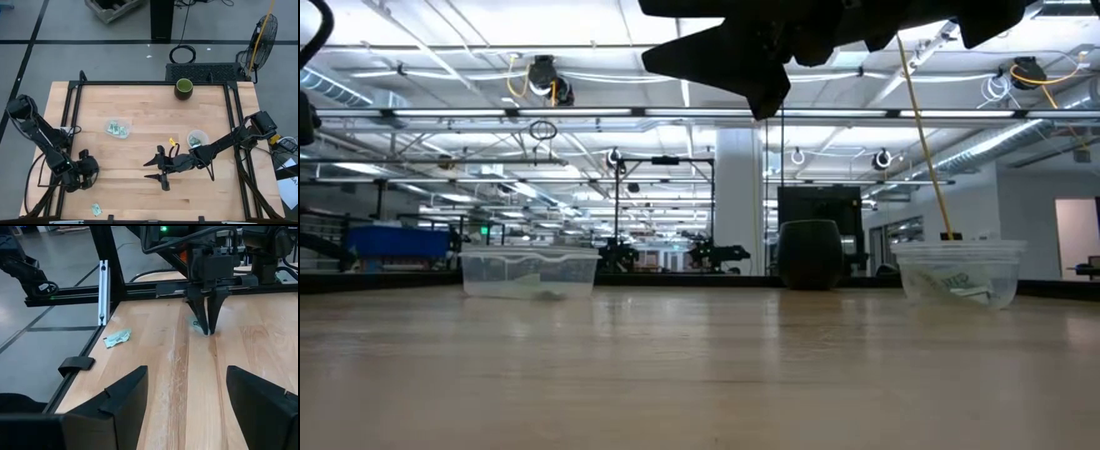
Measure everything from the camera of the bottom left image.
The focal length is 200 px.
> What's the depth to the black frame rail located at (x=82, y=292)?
58.4cm
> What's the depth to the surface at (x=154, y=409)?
26.5cm
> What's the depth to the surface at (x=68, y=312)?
231.7cm
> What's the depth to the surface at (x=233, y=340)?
34.0cm
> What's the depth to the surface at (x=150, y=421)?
25.2cm
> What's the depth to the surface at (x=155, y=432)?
23.9cm
